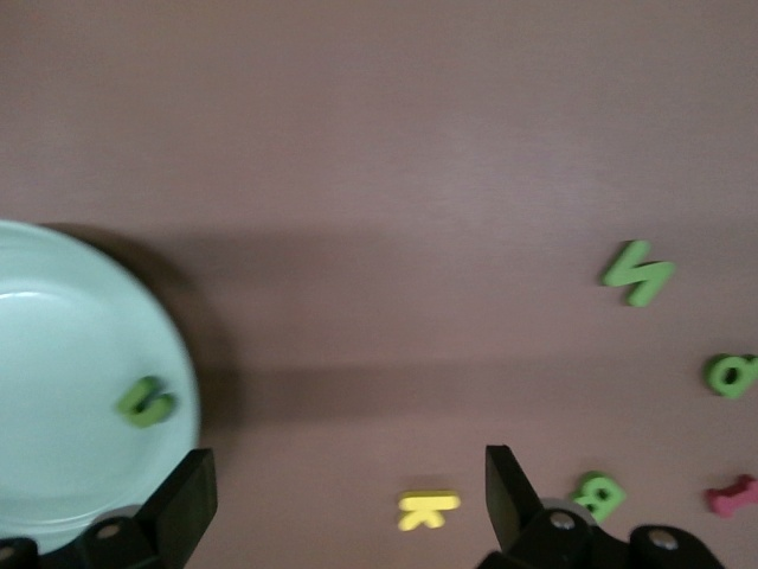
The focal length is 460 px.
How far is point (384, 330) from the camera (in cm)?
26.8
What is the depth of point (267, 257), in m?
0.259
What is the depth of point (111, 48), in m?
0.240
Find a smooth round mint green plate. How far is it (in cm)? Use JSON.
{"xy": [85, 331], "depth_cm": 25.3}
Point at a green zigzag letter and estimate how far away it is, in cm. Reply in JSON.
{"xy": [628, 269], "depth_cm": 26.6}
